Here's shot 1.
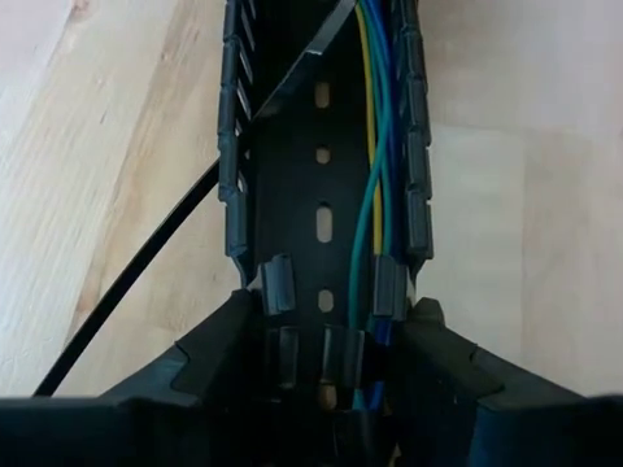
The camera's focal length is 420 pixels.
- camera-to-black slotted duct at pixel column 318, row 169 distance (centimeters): 10.7
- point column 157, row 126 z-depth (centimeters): 14.1
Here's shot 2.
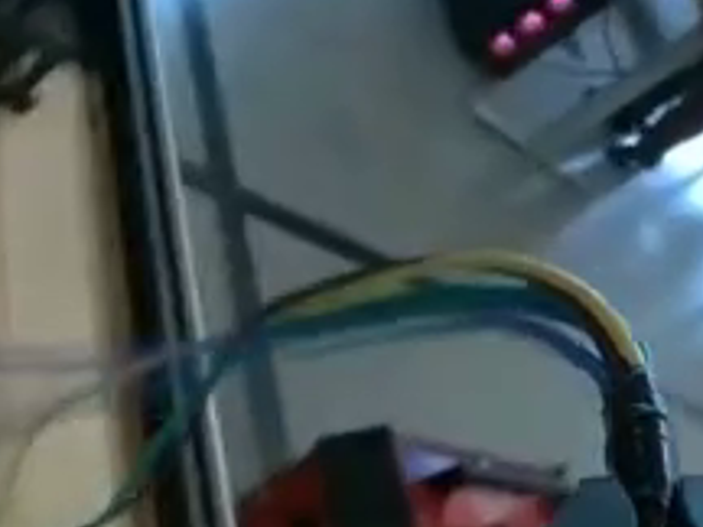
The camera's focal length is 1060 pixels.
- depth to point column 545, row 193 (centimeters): 318.4
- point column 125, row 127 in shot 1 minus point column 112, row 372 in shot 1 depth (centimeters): 2.2
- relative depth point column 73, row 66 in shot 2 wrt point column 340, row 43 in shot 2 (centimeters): -216.8
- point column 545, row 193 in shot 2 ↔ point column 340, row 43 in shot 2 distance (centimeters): 81.7
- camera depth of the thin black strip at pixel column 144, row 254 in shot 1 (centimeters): 12.9
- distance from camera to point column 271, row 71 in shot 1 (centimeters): 11.3
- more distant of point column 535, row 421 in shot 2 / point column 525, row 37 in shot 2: point column 525, row 37 in shot 2
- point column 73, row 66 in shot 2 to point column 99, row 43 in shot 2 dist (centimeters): 2.1
